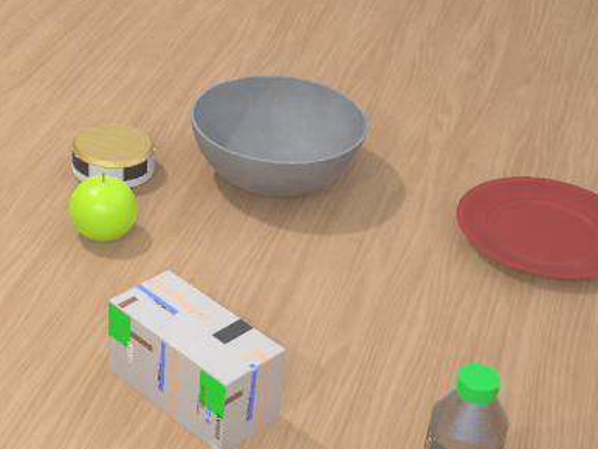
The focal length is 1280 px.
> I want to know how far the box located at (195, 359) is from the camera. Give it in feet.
Approx. 3.2 ft
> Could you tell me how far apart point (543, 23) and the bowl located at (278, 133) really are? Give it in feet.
Approx. 1.7 ft
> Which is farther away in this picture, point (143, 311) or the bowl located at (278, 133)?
The bowl located at (278, 133)
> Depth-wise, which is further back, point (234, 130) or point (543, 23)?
Point (543, 23)
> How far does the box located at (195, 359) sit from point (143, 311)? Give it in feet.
Approx. 0.2 ft
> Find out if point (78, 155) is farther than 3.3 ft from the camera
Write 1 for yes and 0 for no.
1
